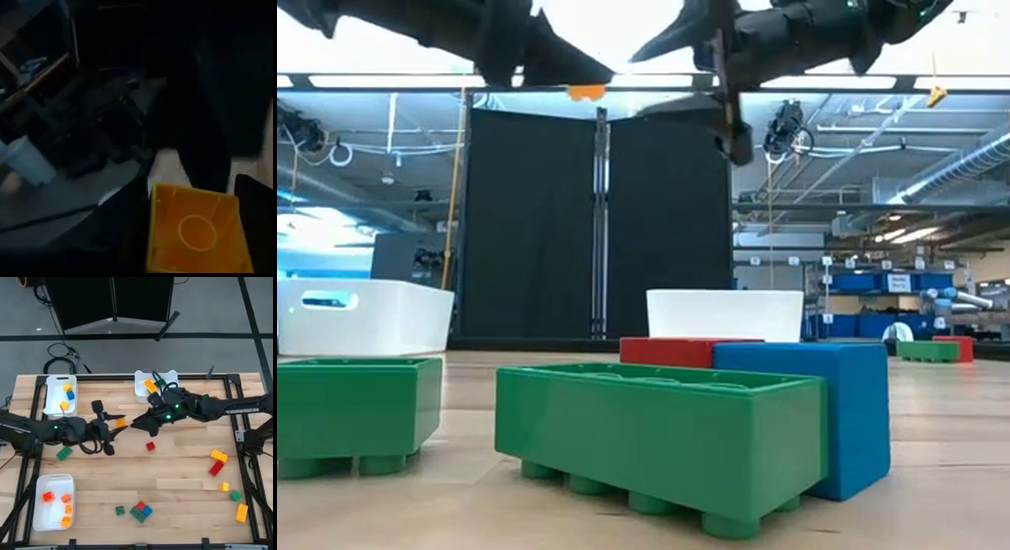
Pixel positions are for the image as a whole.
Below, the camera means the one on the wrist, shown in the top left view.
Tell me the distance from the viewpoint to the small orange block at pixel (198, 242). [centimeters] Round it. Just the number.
8
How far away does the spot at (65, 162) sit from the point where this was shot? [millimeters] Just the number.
3190
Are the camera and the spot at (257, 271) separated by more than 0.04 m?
Yes
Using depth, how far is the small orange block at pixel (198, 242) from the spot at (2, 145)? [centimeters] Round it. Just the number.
344
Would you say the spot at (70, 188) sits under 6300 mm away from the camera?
Yes
